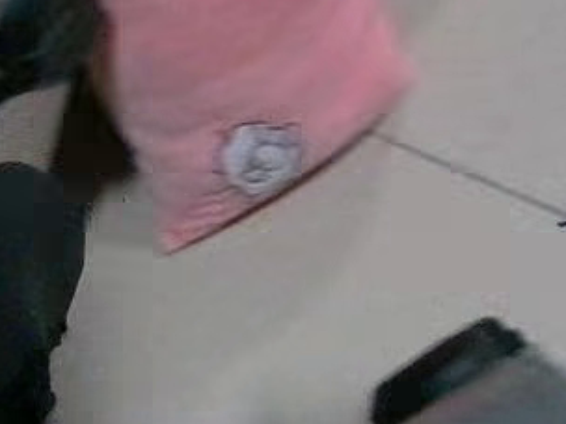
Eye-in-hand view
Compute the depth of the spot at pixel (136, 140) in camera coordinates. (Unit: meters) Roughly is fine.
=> 0.57 meters
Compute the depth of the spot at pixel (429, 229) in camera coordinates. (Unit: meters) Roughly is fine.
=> 0.67 meters
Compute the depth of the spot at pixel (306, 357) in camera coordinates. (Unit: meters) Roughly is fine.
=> 0.62 meters
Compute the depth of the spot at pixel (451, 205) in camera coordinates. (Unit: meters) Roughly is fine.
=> 0.67 meters
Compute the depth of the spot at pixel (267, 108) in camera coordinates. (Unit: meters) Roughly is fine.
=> 0.59 meters
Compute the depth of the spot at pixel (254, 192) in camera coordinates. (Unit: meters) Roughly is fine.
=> 0.65 meters
